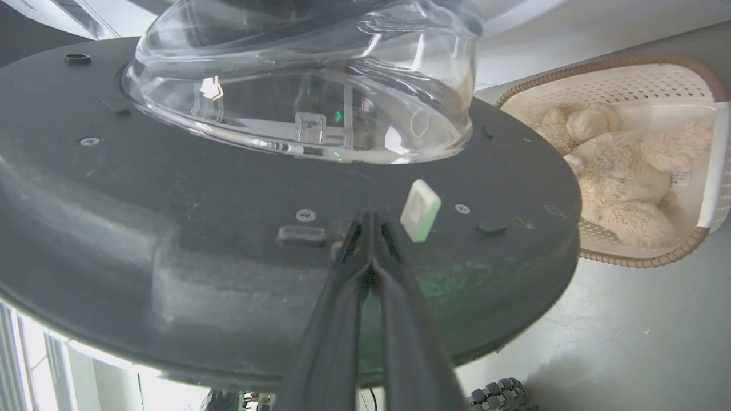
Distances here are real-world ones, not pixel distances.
The direct distance between the point at (635, 286) and the point at (665, 131) works out to 0.243 m.
Looking at the point at (665, 131) and the point at (635, 286), the one further back is the point at (635, 286).
The point at (665, 337) lies at roughly 0.388 m from the camera.
